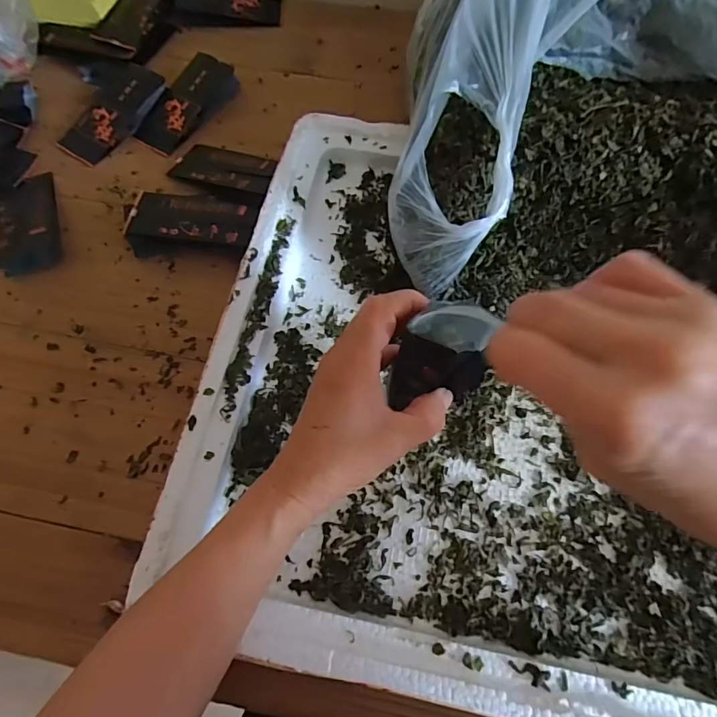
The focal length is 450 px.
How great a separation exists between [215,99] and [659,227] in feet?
1.537

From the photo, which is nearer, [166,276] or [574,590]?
[574,590]

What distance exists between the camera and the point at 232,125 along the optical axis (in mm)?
514

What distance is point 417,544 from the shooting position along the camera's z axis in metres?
0.321

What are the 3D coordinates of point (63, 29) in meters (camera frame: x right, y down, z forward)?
(-0.355, -0.395, 0.547)

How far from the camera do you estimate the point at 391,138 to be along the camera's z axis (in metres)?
0.437

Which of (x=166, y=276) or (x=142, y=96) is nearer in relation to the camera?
(x=166, y=276)

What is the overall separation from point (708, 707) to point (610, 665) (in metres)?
0.051

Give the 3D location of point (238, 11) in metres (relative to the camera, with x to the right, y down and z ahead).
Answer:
(-0.153, -0.442, 0.579)

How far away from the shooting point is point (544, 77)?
1.264 ft

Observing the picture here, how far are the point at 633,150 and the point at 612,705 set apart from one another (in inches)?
14.85

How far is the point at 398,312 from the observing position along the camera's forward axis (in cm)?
25.5

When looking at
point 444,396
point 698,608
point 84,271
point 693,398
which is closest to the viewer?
point 693,398

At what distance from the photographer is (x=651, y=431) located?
0.135m

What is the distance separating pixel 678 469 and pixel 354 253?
12.64 inches

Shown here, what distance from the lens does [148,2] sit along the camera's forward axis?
22.10 inches

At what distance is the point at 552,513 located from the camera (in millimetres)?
327

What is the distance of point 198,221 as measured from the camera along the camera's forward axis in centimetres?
42.5

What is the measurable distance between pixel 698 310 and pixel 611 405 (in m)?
0.045

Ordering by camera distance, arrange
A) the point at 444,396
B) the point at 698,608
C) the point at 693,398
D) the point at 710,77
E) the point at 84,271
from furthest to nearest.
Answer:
the point at 84,271
the point at 710,77
the point at 698,608
the point at 444,396
the point at 693,398

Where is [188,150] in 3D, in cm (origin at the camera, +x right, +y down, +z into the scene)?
(-18.5, -22.7, 49.5)

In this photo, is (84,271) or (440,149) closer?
(440,149)

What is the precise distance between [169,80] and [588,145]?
447mm
